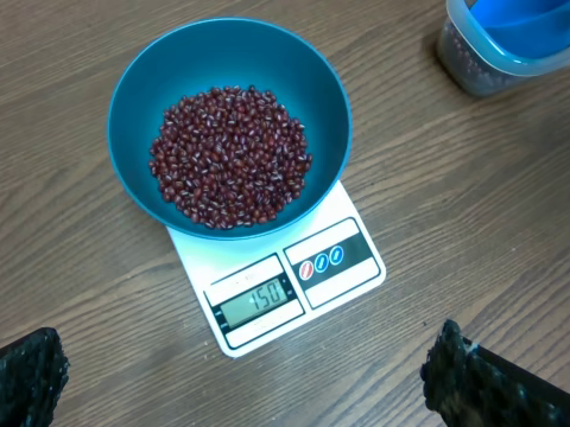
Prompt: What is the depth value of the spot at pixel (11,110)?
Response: I'd estimate 35.8 cm.

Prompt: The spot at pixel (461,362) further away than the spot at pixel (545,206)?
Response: no

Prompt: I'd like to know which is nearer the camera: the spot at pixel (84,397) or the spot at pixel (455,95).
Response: The spot at pixel (84,397) is nearer the lens.

